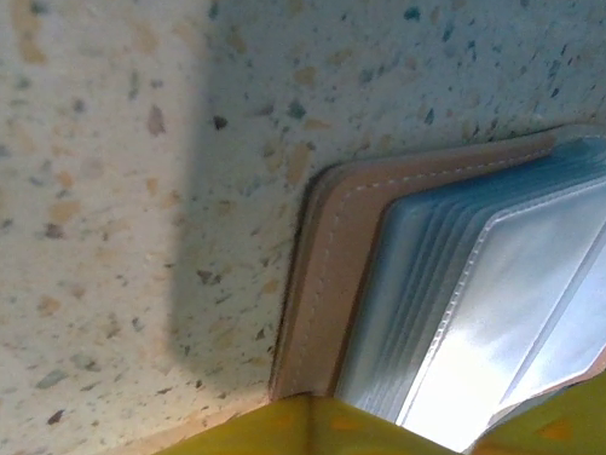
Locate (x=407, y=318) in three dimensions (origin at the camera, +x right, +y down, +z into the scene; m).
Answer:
(0.018, 0.016, 0.080)

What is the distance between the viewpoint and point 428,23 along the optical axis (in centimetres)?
6.2

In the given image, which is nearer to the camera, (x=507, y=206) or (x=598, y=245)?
(x=507, y=206)

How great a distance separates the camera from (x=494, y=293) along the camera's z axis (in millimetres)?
85

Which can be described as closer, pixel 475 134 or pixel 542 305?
pixel 475 134

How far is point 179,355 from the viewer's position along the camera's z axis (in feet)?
0.217

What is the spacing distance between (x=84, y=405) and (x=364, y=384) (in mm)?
49

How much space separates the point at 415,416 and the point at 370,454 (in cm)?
3.1

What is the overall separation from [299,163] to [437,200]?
0.023m

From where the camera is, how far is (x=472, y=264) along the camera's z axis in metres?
0.073

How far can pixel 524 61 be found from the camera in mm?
80

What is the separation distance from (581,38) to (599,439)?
0.072m

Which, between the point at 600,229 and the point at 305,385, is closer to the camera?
the point at 305,385

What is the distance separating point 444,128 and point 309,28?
0.034m

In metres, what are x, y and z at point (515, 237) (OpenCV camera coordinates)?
(0.035, 0.002, 0.078)

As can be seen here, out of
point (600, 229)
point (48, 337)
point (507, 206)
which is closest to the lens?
point (48, 337)

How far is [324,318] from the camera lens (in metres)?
0.077

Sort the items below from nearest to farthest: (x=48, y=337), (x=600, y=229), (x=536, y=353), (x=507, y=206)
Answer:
1. (x=48, y=337)
2. (x=507, y=206)
3. (x=600, y=229)
4. (x=536, y=353)

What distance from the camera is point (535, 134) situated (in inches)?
3.70

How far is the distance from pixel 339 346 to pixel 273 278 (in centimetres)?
2.2

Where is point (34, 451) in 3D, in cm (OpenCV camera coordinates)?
(-3.5, 2.9, 5.9)

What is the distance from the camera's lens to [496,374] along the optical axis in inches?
4.40

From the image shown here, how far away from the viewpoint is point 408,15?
59mm
